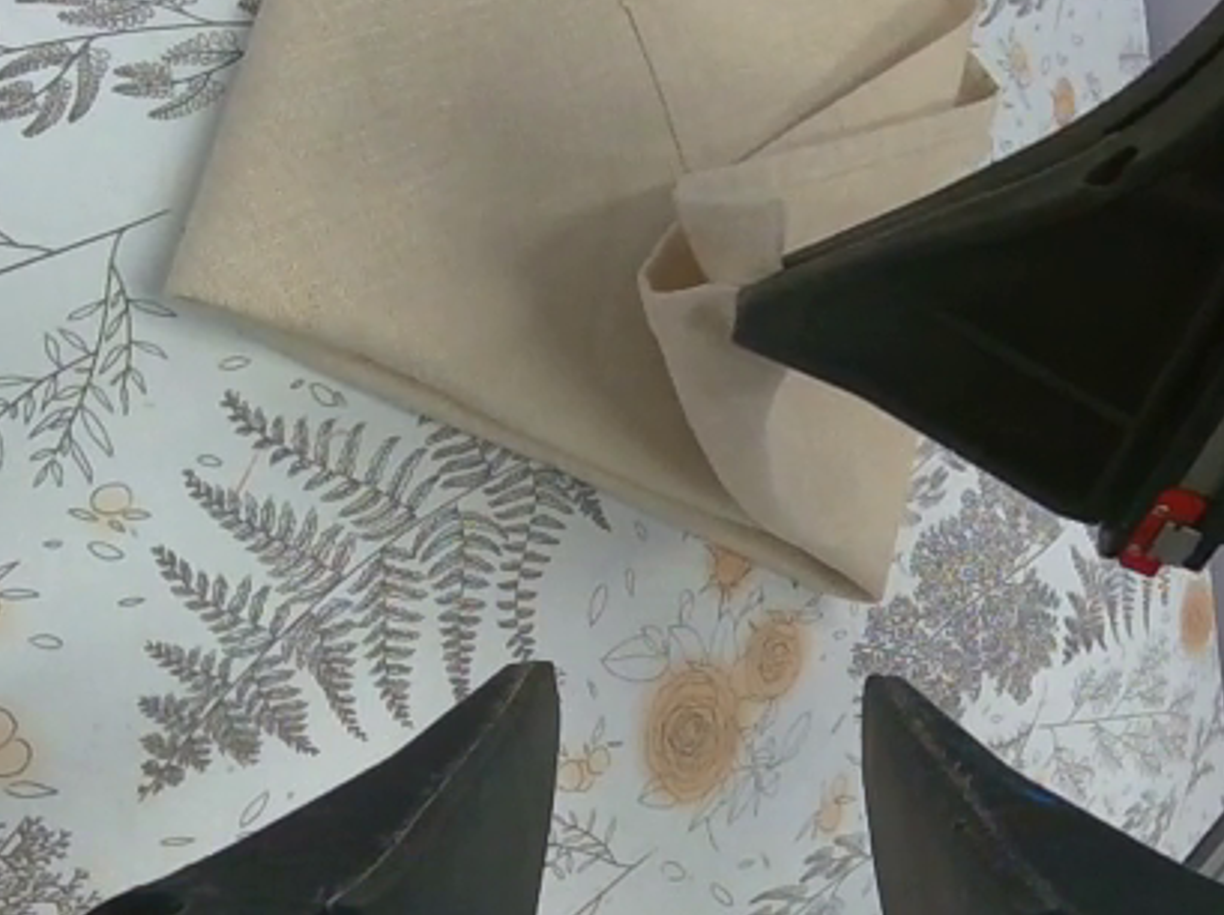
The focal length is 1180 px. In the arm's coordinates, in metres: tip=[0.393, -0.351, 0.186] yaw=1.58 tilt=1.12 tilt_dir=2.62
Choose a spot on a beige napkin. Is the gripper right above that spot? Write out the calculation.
Beige napkin: at (570, 73)
Spot straight below the gripper: (193, 637)
Gap right in the picture ≈ 0.091 m
Gap up in the picture ≈ 0.149 m
Picture right, in the arm's axes = (cos(yaw), sin(yaw)) = (cos(1.58), sin(1.58)) = (-0.009, 1.000)
Picture up, in the arm's axes = (-sin(yaw), cos(yaw)) = (-1.000, -0.009)
Move = gap right × picture right + gap up × picture up = 0.091 × (-0.009, 1.000) + 0.149 × (-1.000, -0.009) = (-0.150, 0.090) m
Goal = tip + move = (0.393, -0.351) + (-0.150, 0.090) = (0.243, -0.261) m
Distance to move = √((-0.150)² + 0.090²) = 0.175 m
Lined up (within 0.02 m)? 0.175 ≥ 0.02, so no
